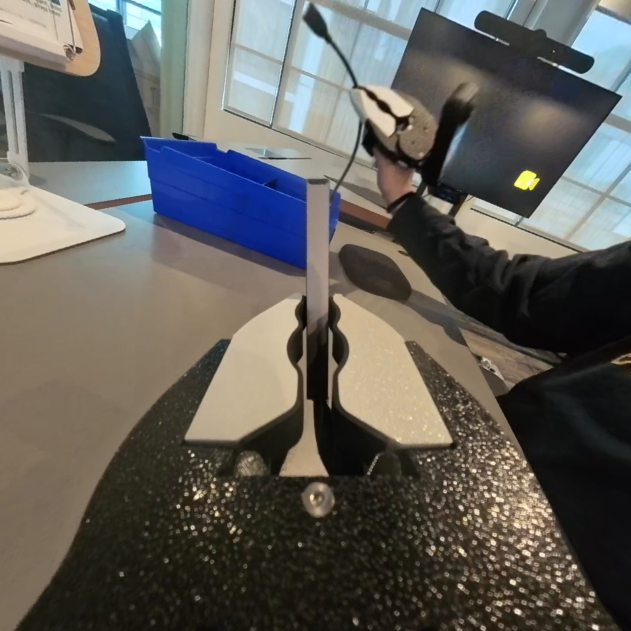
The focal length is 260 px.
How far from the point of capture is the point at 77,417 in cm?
16.1

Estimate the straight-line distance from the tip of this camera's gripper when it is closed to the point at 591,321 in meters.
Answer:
0.37

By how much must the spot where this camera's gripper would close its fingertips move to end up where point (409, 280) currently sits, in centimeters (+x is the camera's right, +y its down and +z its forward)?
(20.1, -6.6, 42.4)

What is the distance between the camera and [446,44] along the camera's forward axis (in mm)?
2018

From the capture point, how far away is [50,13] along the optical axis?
0.928 feet

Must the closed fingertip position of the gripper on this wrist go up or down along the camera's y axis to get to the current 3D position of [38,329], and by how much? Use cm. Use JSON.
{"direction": "down", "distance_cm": 2.0}

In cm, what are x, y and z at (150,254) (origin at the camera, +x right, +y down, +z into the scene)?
(-20.4, -7.5, 32.7)

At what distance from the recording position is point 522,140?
7.316 ft

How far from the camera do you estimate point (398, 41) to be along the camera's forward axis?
3064 millimetres

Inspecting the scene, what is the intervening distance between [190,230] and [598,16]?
4731mm

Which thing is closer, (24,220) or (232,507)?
(232,507)

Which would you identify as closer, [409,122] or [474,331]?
[409,122]

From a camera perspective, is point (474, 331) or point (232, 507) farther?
point (474, 331)

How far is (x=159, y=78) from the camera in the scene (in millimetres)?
3234

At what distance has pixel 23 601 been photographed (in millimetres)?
104

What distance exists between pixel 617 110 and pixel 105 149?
4.86 metres

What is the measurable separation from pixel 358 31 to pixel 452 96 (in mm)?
4136

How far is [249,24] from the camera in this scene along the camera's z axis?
3.20 meters

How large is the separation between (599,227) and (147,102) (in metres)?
5.97

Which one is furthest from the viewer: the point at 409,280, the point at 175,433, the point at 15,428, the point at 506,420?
the point at 409,280

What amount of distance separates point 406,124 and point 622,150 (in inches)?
183.94

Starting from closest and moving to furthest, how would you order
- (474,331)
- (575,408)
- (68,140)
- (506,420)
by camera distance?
(575,408) → (506,420) → (68,140) → (474,331)

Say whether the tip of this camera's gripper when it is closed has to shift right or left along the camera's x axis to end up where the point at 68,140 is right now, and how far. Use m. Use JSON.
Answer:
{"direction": "left", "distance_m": 0.681}

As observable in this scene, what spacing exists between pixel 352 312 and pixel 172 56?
465.4 cm

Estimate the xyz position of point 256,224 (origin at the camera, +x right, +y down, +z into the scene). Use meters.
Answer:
(-0.091, -0.139, 0.405)

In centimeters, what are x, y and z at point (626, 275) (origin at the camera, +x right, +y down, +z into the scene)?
(34.2, -4.4, 29.1)

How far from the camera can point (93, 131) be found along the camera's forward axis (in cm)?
69.1
